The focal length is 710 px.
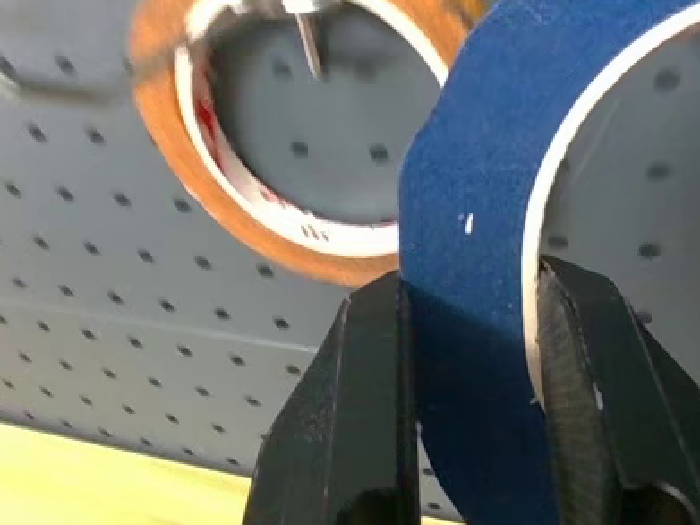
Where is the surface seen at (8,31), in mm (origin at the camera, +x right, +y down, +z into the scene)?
(-102, -69, 216)

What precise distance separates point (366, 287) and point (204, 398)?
9.19 inches

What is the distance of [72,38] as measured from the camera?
0.684 feet

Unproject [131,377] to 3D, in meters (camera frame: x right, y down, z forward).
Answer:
(-0.095, 0.050, 0.321)

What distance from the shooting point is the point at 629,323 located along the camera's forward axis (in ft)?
0.259

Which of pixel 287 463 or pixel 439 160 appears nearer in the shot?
pixel 287 463

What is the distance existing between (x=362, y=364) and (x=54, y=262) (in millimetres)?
239

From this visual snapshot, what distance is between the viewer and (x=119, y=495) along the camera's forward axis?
0.340 meters

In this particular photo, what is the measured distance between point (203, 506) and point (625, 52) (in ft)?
0.959

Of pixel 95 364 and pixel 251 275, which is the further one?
pixel 95 364

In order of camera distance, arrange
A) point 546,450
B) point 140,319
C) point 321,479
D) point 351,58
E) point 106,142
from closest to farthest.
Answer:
point 321,479, point 546,450, point 351,58, point 106,142, point 140,319

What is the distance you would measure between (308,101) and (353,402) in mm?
132

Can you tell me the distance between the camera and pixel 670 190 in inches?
6.56

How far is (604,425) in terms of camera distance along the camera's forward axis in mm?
66

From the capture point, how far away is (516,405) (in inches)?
3.64

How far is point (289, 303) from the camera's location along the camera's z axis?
0.250 metres

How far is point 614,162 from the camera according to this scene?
0.547 ft

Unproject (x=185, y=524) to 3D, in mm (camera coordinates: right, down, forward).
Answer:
(-71, 114, 321)

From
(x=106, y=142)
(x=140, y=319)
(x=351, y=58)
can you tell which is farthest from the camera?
(x=140, y=319)

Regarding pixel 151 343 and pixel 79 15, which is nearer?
pixel 79 15

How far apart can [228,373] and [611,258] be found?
166 mm

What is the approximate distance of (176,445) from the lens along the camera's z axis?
34.4cm
